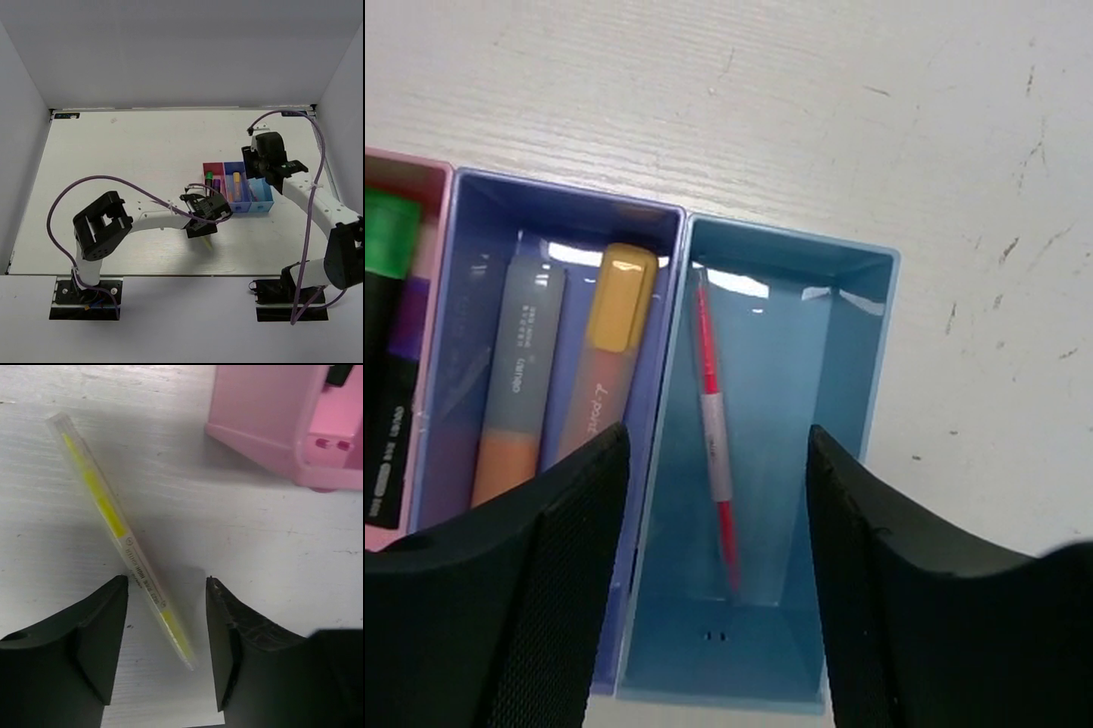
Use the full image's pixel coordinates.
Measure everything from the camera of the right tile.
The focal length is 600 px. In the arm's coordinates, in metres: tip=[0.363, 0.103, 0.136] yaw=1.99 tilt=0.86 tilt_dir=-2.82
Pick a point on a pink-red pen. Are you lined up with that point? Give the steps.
Pink-red pen: at (715, 440)
Going straight down, the gripper lands at: (699, 402)
Error right in the picture ≈ 0.007 m
Error up in the picture ≈ -0.016 m
Picture right, in the arm's axes = (cos(yaw), sin(yaw)) = (cos(1.99), sin(1.99)) = (-0.407, 0.913)
Picture up, in the arm's axes = (-sin(yaw), cos(yaw)) = (-0.913, -0.407)
Move = error right * picture right + error up * picture up = 0.007 * (-0.407, 0.913) + (-0.016) * (-0.913, -0.407) = (0.012, 0.013) m
Target = tip + move = (0.363, 0.103) + (0.012, 0.013) = (0.375, 0.116) m
Distance to move = sqrt(0.012^2 + 0.013^2) = 0.018 m
Lined up (within 0.02 m)? 0.018 < 0.02, so yes
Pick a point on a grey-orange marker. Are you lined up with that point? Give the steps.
Grey-orange marker: at (522, 402)
Going straight down, the gripper lands at: (699, 402)
Error right in the picture ≈ -0.074 m
Error up in the picture ≈ 0.001 m
Picture right, in the arm's axes = (cos(yaw), sin(yaw)) = (cos(1.99), sin(1.99)) = (-0.407, 0.913)
Picture up, in the arm's axes = (-sin(yaw), cos(yaw)) = (-0.913, -0.407)
Move = error right * picture right + error up * picture up = -0.074 * (-0.407, 0.913) + 0.001 * (-0.913, -0.407) = (0.029, -0.068) m
Target = tip + move = (0.363, 0.103) + (0.029, -0.068) = (0.392, 0.035) m
Distance to move = sqrt(0.029^2 + (-0.068)^2) = 0.074 m
Lined up (within 0.02 m)? 0.074 >= 0.02, so no
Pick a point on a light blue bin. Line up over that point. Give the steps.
Light blue bin: at (855, 395)
Going straight down, the gripper lands at: (699, 402)
Error right in the picture ≈ 0.057 m
Error up in the picture ≈ 0.007 m
Picture right, in the arm's axes = (cos(yaw), sin(yaw)) = (cos(1.99), sin(1.99)) = (-0.407, 0.913)
Picture up, in the arm's axes = (-sin(yaw), cos(yaw)) = (-0.913, -0.407)
Move = error right * picture right + error up * picture up = 0.057 * (-0.407, 0.913) + 0.007 * (-0.913, -0.407) = (-0.030, 0.049) m
Target = tip + move = (0.363, 0.103) + (-0.030, 0.049) = (0.333, 0.152) m
Distance to move = sqrt((-0.030)^2 + 0.049^2) = 0.057 m
Lined up before the move (within 0.02 m)? 0.057 >= 0.02, so no
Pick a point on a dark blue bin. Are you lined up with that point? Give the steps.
Dark blue bin: at (559, 190)
Going straight down, the gripper lands at: (699, 402)
Error right in the picture ≈ -0.048 m
Error up in the picture ≈ 0.074 m
Picture right, in the arm's axes = (cos(yaw), sin(yaw)) = (cos(1.99), sin(1.99)) = (-0.407, 0.913)
Picture up, in the arm's axes = (-sin(yaw), cos(yaw)) = (-0.913, -0.407)
Move = error right * picture right + error up * picture up = -0.048 * (-0.407, 0.913) + 0.074 * (-0.913, -0.407) = (-0.048, -0.074) m
Target = tip + move = (0.363, 0.103) + (-0.048, -0.074) = (0.315, 0.029) m
Distance to move = sqrt((-0.048)^2 + (-0.074)^2) = 0.088 m
Lined up (within 0.02 m)? 0.088 >= 0.02, so no
